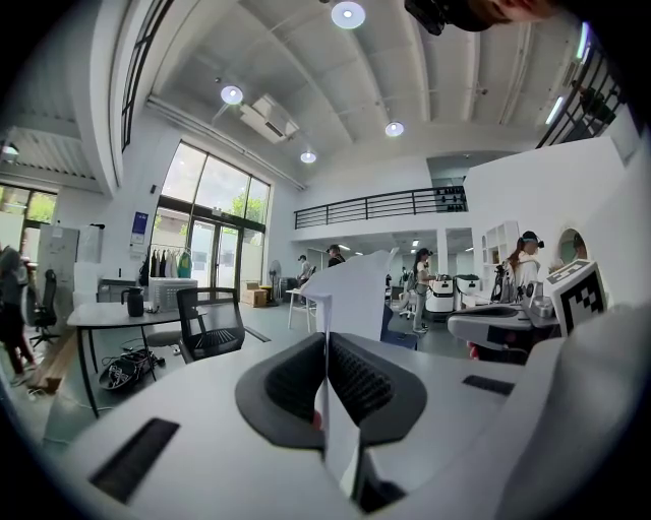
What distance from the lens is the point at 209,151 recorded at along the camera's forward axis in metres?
3.87

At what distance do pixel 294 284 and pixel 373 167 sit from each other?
565.2 centimetres

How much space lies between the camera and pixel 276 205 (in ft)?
20.55

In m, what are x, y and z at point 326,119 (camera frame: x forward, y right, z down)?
(4.522, 0.050, -5.010)

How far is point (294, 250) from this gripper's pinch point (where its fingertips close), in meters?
7.16

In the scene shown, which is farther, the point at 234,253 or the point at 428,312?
the point at 234,253

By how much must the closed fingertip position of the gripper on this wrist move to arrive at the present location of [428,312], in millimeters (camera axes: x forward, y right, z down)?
(3333, 2699, 1408)

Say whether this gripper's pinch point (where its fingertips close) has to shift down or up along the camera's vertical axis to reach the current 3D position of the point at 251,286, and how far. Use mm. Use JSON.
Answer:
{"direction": "down", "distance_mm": 1007}

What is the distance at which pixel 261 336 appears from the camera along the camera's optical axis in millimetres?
1117

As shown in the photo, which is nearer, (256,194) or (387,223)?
(387,223)

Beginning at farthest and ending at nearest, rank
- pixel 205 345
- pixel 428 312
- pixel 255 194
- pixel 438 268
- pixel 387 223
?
pixel 255 194 → pixel 387 223 → pixel 438 268 → pixel 428 312 → pixel 205 345

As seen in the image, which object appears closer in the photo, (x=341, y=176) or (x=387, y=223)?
(x=387, y=223)

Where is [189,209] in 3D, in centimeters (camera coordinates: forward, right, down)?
(363.7, -402.8, -139.9)

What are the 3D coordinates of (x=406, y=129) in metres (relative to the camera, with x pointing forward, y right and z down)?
(4.761, 3.310, -5.163)

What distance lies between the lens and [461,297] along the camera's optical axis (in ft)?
9.39

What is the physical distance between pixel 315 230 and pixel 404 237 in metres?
3.56

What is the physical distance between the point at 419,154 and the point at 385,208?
100.71 inches

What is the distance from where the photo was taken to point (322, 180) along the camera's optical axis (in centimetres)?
663.3

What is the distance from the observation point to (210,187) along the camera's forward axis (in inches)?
163.54

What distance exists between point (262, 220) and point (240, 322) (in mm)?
5568

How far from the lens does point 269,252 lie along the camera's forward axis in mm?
5893

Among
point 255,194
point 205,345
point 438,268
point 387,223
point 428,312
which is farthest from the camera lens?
point 255,194

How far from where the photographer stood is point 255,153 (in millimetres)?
4703

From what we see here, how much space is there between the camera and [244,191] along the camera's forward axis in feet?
17.43

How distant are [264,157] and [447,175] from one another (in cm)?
758.2

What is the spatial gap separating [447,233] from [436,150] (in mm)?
3130

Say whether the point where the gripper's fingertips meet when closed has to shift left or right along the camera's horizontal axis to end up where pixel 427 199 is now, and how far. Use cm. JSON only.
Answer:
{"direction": "right", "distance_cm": 346.3}
